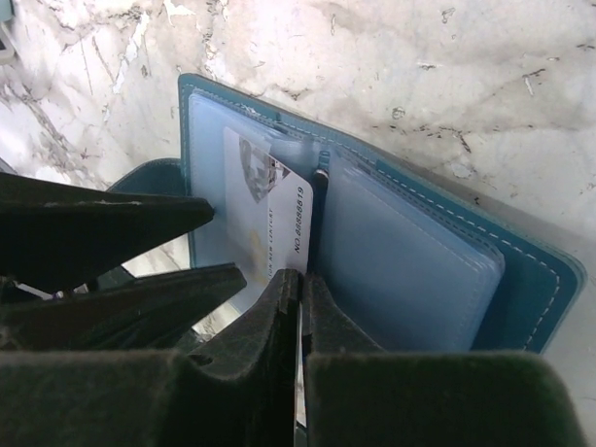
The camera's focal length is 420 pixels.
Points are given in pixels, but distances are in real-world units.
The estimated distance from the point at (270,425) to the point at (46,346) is eighty-three millimetres.
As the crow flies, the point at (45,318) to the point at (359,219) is ninety-one millimetres.
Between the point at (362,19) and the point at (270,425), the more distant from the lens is the point at (362,19).
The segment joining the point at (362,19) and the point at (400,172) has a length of forty-three millimetres.
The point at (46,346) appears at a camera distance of one hundred fourteen millimetres.
